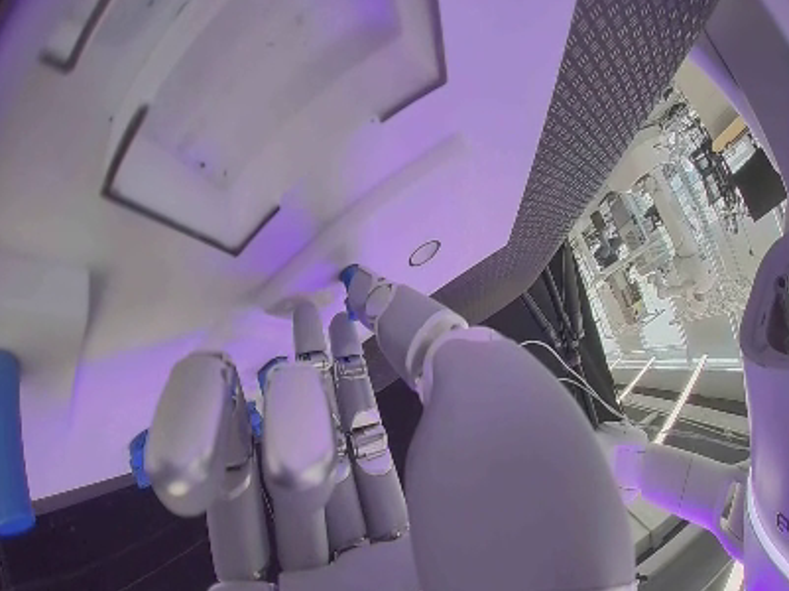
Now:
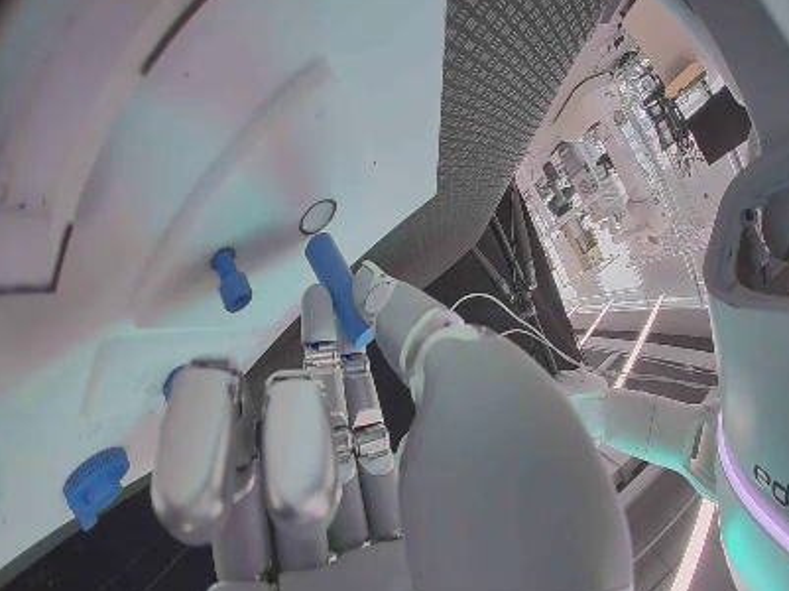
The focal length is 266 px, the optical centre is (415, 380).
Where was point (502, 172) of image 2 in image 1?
[566, 222]
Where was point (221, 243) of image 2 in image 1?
[349, 257]
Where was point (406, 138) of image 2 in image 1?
[498, 197]
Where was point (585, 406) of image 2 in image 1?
[623, 458]
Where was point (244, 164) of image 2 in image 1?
[389, 199]
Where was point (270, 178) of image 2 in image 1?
[401, 214]
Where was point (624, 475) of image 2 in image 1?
[654, 540]
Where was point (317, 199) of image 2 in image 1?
[427, 239]
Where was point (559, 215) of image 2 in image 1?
[605, 266]
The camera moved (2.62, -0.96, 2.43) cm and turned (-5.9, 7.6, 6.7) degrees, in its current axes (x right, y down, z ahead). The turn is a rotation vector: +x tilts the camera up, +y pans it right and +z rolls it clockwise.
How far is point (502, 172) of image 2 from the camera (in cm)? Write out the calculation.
Same point in image 1: (566, 222)
Lens distortion: too large to triangulate
Depth ≈ 26.4 cm
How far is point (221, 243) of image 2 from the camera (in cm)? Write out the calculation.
Same point in image 1: (349, 257)
Lens distortion: too large to triangulate
Depth ≈ 8.6 cm
